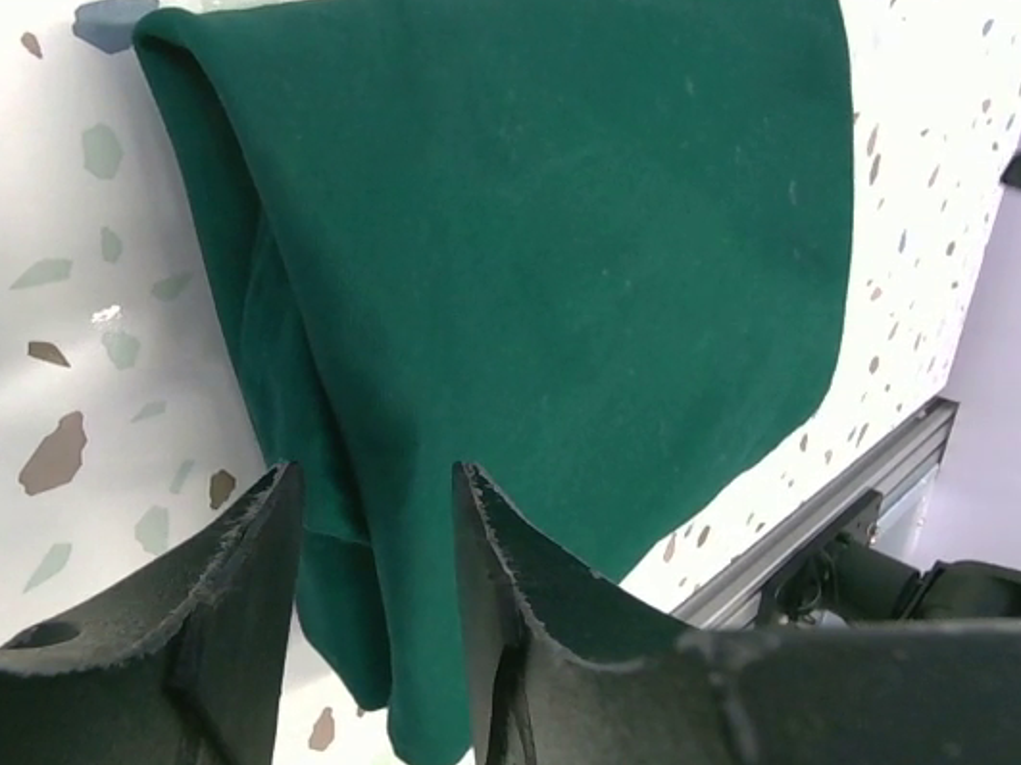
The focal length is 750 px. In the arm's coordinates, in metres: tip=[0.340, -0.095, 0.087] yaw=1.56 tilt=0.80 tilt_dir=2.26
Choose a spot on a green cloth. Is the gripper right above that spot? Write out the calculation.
Green cloth: at (525, 220)
Where the gripper would land: (309, 422)
Error right in the image ≈ 0.065 m
Error up in the image ≈ 0.039 m
Image right, in the arm's axes = (cos(yaw), sin(yaw)) = (cos(1.56), sin(1.56)) = (0.011, 1.000)
Image up, in the arm's axes = (-sin(yaw), cos(yaw)) = (-1.000, 0.011)
Move = error right · image right + error up · image up = 0.065 · (0.011, 1.000) + 0.039 · (-1.000, 0.011) = (-0.038, 0.065) m
Target = tip + move = (0.340, -0.095) + (-0.038, 0.065) = (0.302, -0.030) m
Length of the move = √((-0.038)² + 0.065²) = 0.075 m
Lined up (within 0.02 m)? 0.075 ≥ 0.02, so no
